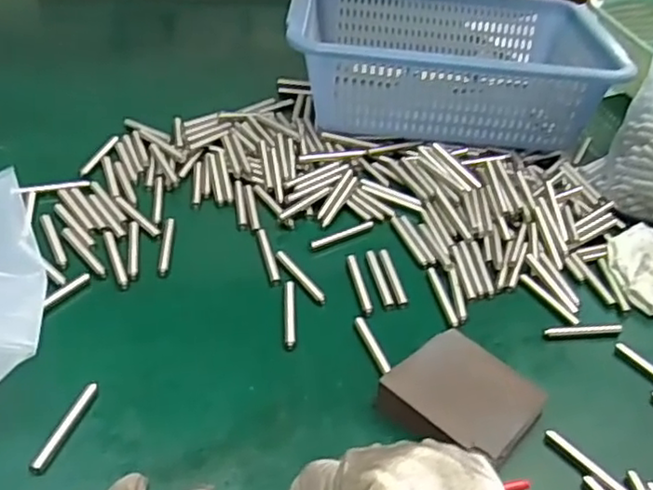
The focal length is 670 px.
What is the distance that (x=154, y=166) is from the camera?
58.6 cm

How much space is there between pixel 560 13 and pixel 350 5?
0.228m

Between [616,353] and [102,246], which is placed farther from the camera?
[102,246]

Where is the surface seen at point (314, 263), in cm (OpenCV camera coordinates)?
(-0.9, 1.4, 50.8)

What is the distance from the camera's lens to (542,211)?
55.0 centimetres

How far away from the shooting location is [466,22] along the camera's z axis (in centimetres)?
75.7

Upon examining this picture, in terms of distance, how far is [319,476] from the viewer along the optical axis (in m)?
0.280

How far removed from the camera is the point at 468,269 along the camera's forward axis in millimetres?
511

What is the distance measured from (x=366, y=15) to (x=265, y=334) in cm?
44.4

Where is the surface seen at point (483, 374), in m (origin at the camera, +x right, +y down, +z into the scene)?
(0.098, 0.081, 0.411)

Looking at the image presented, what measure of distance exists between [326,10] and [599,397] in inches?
19.93

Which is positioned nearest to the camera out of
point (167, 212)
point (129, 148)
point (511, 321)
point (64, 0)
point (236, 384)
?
point (236, 384)

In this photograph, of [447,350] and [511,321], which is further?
[511,321]

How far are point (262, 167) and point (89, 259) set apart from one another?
0.546 ft

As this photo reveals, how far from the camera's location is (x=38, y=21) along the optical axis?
2.962 feet

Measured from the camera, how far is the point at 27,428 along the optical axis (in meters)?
0.386

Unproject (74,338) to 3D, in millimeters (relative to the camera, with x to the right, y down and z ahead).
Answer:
(-163, 61, 445)

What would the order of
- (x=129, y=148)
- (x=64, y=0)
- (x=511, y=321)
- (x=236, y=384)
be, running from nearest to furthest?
(x=236, y=384)
(x=511, y=321)
(x=129, y=148)
(x=64, y=0)

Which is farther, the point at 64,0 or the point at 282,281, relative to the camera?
the point at 64,0

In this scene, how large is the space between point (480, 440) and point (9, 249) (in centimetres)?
35.6

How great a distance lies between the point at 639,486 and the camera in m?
0.376

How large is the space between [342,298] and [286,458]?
5.30 inches

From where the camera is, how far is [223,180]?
22.70 inches
